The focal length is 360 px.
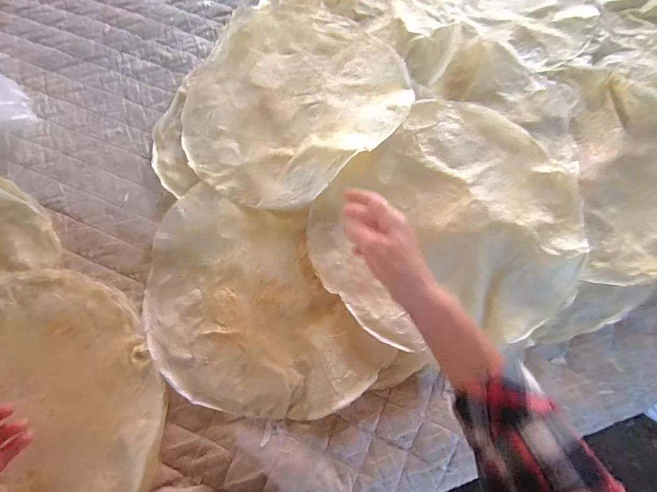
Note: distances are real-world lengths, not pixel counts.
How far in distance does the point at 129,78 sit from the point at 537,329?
0.75 metres

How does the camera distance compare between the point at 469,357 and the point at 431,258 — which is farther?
the point at 431,258

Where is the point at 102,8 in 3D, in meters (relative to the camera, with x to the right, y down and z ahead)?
(-0.420, -0.442, 0.669)

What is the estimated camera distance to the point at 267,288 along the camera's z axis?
0.49 m

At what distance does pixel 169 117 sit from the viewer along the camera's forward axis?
0.60m

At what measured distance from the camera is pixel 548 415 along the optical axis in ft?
0.94

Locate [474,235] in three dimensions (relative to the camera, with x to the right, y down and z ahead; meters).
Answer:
(0.193, -0.014, 0.474)

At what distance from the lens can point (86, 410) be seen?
0.45 m

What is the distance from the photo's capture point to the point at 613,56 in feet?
1.95

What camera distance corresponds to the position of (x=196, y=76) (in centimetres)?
61.5

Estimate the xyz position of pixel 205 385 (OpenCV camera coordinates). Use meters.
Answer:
(-0.154, 0.174, 0.449)

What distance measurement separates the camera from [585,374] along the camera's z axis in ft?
1.48

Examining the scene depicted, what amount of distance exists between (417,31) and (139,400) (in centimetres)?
67.5

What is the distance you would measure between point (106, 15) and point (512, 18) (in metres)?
0.72

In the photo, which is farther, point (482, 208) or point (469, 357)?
point (482, 208)

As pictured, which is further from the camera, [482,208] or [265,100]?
[265,100]

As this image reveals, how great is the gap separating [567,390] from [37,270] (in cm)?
72.2

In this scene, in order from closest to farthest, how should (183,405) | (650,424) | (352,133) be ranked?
(183,405) → (352,133) → (650,424)

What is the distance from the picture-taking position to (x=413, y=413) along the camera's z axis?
1.449ft

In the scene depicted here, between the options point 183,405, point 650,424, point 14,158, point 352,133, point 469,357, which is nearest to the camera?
point 469,357

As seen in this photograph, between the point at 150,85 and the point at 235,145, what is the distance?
217 mm

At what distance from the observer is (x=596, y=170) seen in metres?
0.52

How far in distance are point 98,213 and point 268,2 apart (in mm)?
454
